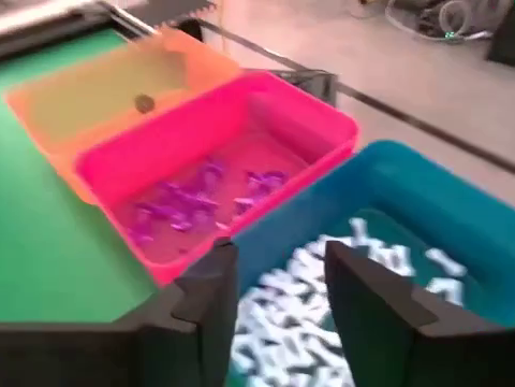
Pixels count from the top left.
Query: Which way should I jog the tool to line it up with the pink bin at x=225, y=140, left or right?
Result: Left, no doubt.
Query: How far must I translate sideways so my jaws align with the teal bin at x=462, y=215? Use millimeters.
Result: About 130 mm right, I think.
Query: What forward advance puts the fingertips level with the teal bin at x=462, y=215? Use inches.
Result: 4.5 in or so.
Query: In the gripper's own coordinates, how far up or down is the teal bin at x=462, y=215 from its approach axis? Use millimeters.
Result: Move the gripper 38 mm down.
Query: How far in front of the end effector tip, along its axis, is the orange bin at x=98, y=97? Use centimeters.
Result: About 27.6 cm.
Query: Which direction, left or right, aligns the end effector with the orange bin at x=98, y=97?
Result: Left!
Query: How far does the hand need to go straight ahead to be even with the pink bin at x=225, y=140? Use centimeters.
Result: Estimated 23.6 cm.
